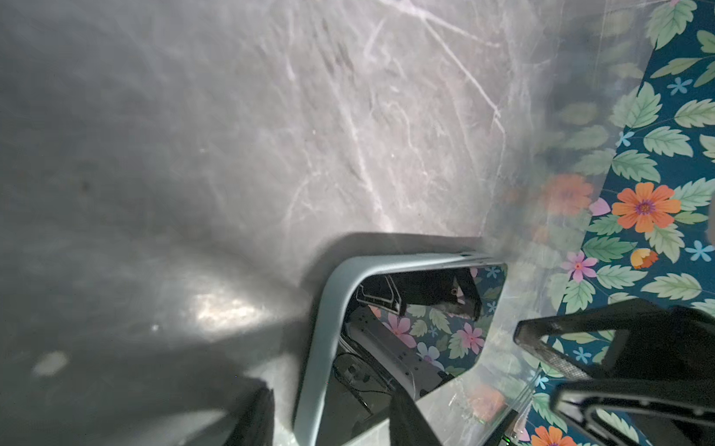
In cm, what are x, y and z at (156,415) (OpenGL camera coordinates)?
(-5.0, -4.5, -6.6)

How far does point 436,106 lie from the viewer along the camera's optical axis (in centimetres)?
12.3

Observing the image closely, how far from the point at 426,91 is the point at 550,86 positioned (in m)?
0.157

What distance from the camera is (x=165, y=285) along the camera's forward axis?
0.062 meters

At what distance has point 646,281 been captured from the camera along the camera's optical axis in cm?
59.7

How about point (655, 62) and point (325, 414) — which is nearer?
point (325, 414)

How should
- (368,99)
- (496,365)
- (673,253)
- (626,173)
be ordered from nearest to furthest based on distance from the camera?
(368,99)
(496,365)
(673,253)
(626,173)

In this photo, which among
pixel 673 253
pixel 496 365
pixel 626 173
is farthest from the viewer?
pixel 626 173

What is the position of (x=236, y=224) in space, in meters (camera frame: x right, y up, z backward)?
(-0.031, 0.000, -0.071)

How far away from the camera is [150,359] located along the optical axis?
6.3 cm

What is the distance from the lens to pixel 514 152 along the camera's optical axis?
20.3cm

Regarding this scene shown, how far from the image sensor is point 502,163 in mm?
192

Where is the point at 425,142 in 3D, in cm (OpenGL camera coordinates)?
(2.7, 3.0, -12.3)

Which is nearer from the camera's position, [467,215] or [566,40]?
[467,215]

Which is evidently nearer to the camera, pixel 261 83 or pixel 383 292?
pixel 261 83

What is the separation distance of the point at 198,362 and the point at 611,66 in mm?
470

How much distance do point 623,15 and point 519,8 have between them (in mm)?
278

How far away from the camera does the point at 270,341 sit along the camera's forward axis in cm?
8.8

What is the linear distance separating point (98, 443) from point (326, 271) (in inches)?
2.72

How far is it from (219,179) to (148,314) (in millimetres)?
32

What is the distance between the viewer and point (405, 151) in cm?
11.5

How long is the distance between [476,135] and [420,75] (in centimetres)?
6.0

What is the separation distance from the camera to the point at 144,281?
5.8cm
